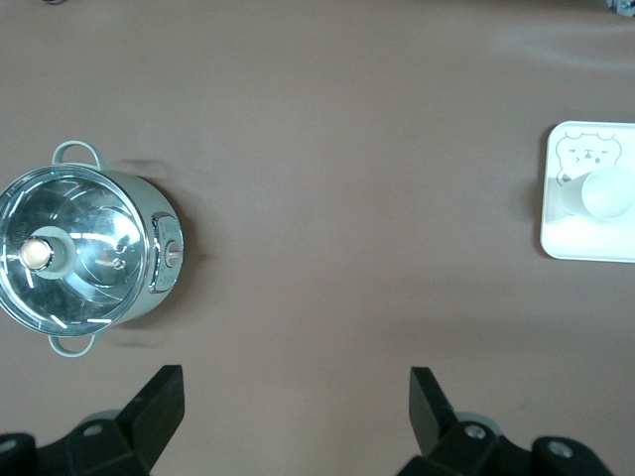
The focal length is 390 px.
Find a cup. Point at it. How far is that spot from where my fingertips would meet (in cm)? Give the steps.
Where the fingertips would meet: pixel (296, 387), depth ≈ 16.4 cm
Cup: pixel (600, 193), depth ≈ 58.3 cm
Forward = object depth - fingertip depth = 58.3 - 16.4 = 41.9 cm
Right of the fingertips ≈ 43.9 cm
Down from the fingertips ≈ -13.6 cm
Straight-line distance = √(forward² + right² + down²) = √(41.9² + 43.9² + (-13.6)²) = 62.2 cm
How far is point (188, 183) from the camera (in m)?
0.655
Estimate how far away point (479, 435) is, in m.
0.102
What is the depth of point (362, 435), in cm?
65.6
